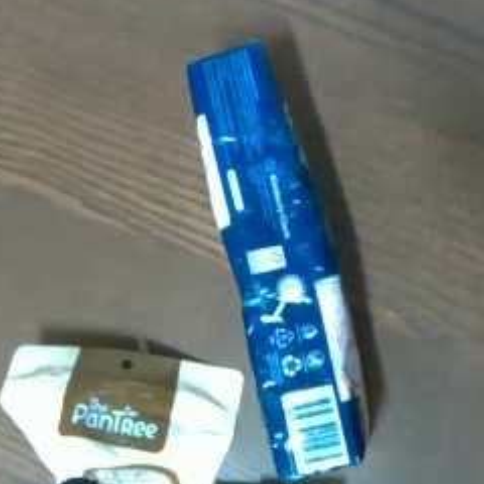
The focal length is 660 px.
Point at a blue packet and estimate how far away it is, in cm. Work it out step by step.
Location: (269, 218)
Edges: (230, 50), (332, 469)
Size in the image = sqrt((332 - 230)^2 + (469 - 50)^2) = 431 px
Physical size: about 26.3 cm
Depth = focal length * physical size / size in the image = 660 * 26.3 / 431 = 40.3 cm
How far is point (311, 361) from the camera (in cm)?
38.3
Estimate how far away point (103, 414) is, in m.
0.421
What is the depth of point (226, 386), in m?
0.457
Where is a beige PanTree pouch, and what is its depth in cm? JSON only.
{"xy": [122, 414], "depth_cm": 42.4}
